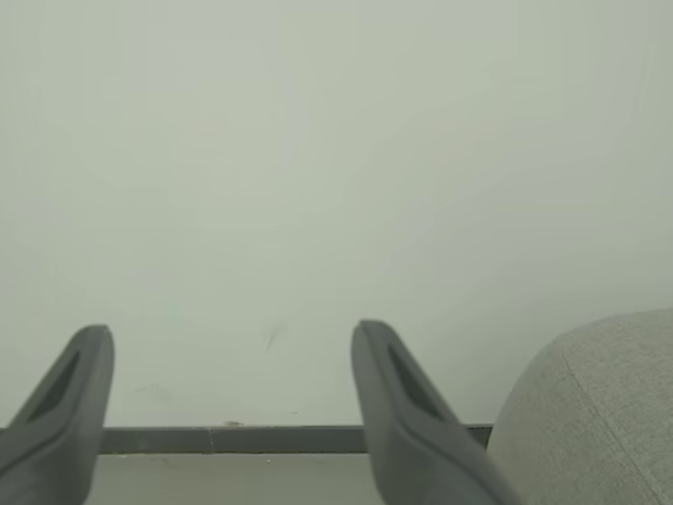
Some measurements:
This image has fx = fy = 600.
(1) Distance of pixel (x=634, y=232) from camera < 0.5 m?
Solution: No.
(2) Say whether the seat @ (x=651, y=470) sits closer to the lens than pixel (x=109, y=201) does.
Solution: Yes.
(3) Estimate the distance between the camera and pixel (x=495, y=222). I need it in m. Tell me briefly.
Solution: Estimated at 0.745 m.
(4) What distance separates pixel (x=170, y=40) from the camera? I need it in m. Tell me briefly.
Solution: 0.669 m or so.
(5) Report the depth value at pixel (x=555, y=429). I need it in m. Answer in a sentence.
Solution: It's about 0.441 m away.
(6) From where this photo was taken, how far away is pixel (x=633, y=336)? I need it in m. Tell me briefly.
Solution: About 0.470 m.
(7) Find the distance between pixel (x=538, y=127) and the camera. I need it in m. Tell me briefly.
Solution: Estimated at 0.708 m.
